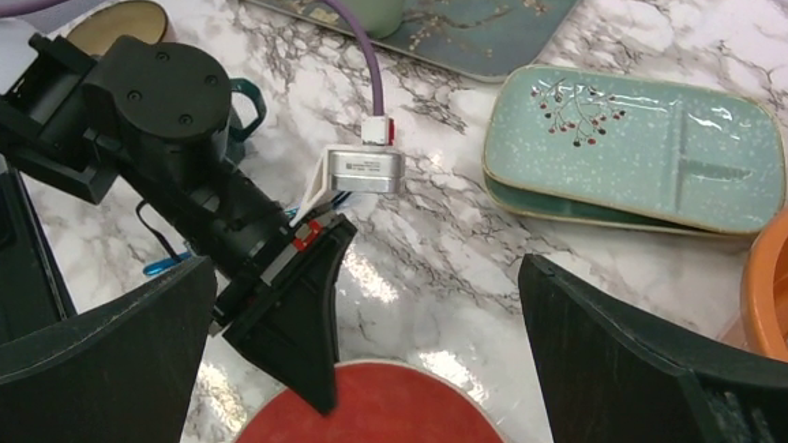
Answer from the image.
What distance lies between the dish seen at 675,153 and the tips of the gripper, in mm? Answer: 361 millimetres
